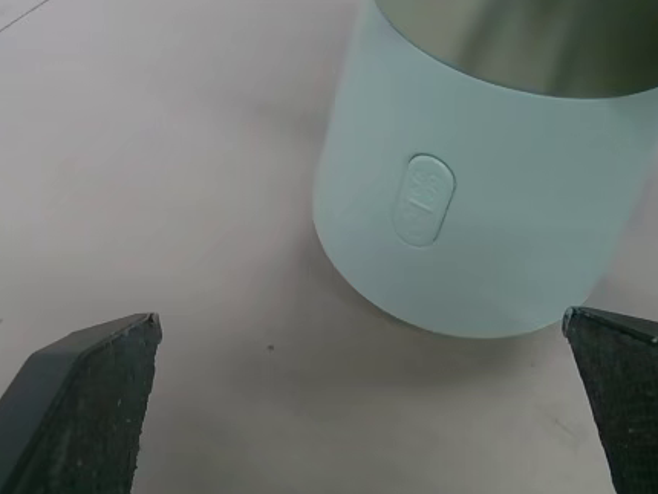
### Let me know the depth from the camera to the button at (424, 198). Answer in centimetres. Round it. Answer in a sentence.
The button at (424, 198) appears at a camera distance of 12 centimetres.

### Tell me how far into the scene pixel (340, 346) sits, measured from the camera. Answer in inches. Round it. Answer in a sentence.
The z-distance from the camera to pixel (340, 346) is 6 inches.

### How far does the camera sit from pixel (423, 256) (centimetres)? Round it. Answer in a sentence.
Seen from the camera, pixel (423, 256) lies at a depth of 13 centimetres.

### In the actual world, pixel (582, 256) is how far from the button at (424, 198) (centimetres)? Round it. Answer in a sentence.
The direct distance between pixel (582, 256) and the button at (424, 198) works out to 4 centimetres.

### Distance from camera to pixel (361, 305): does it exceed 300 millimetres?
No

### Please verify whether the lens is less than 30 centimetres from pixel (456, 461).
Yes

